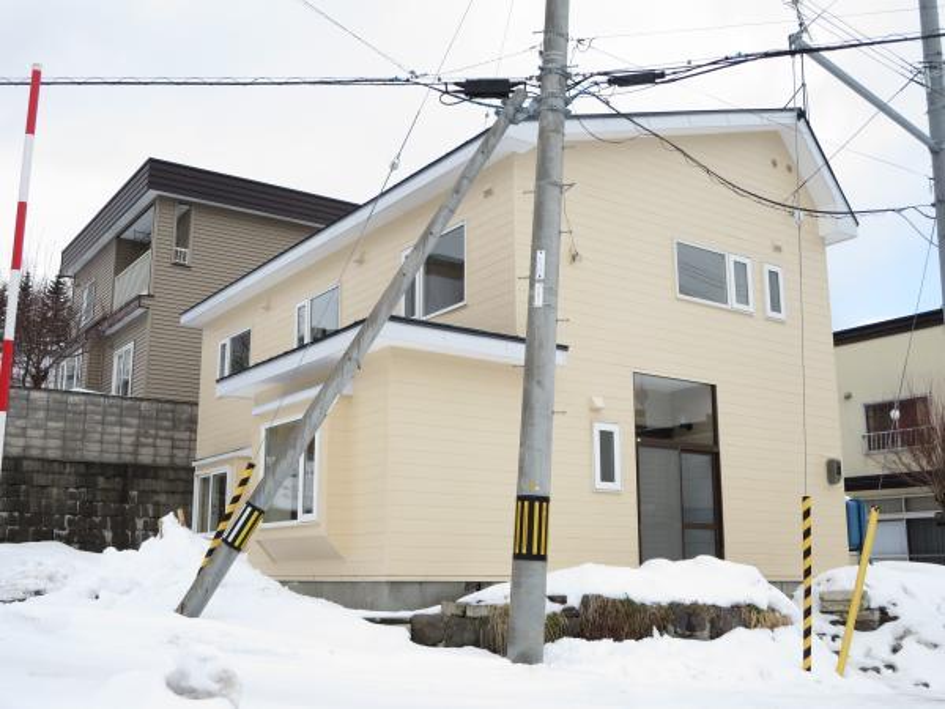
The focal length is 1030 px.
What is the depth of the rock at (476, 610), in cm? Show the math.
Opposite edges: (463, 607), (492, 608)
True size ≈ 29.3 cm
Size in the image = √((492 - 463)² + (608 - 607)²) = 29 px
Distance from the camera = focal length × true size / size in the image = 1030 × 29.3 / 29 = 1040.7 cm
